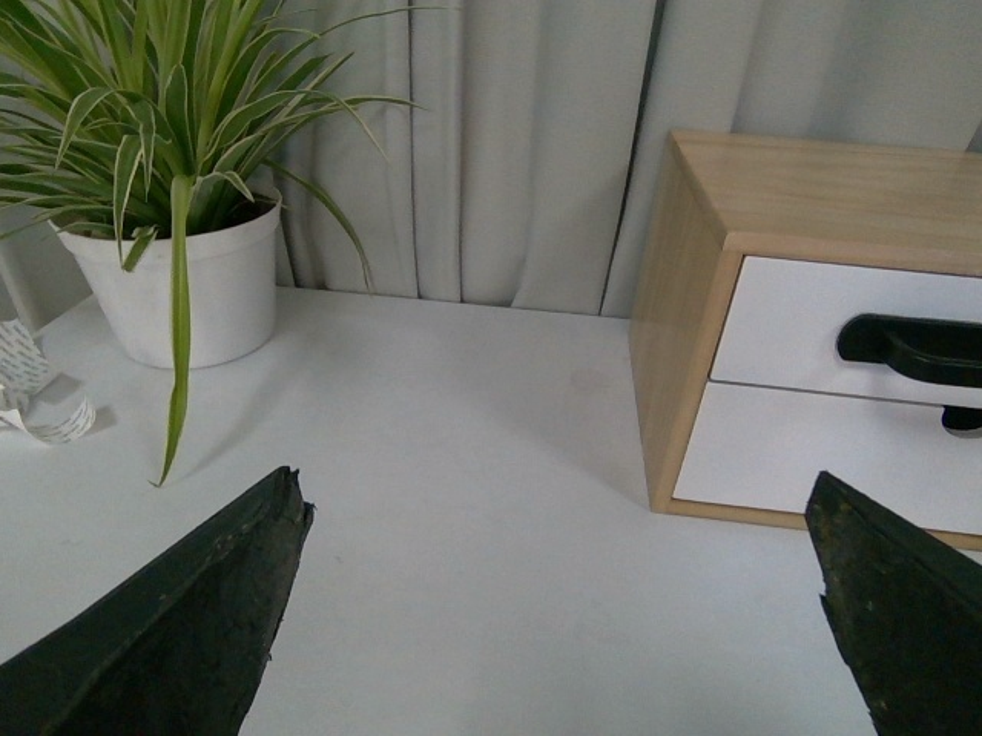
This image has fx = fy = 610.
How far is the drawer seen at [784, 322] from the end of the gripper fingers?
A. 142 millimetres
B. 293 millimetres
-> B
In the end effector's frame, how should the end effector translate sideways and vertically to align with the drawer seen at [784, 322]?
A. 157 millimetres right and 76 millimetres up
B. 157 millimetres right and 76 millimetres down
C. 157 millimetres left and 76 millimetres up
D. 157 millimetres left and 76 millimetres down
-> B
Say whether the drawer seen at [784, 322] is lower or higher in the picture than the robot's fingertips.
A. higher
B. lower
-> A
